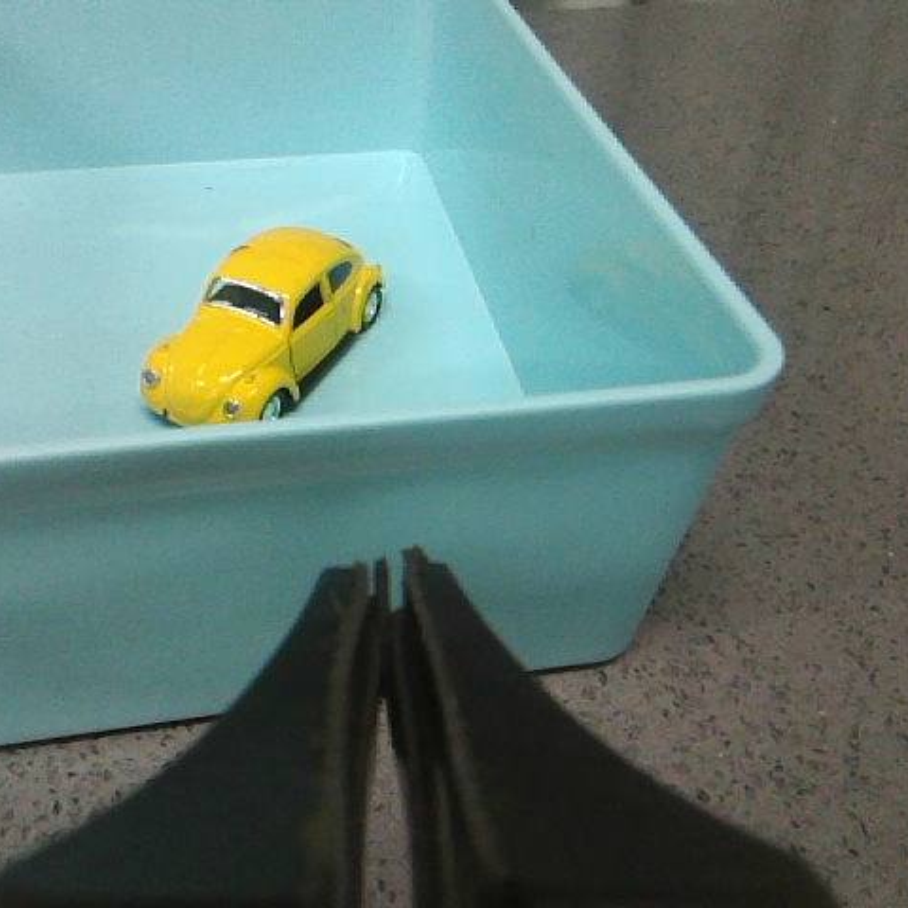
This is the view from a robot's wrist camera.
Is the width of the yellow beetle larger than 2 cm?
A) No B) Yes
B
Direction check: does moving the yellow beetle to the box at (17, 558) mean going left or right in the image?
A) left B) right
A
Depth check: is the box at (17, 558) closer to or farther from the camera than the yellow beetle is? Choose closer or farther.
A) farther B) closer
B
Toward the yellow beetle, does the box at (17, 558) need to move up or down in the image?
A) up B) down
A
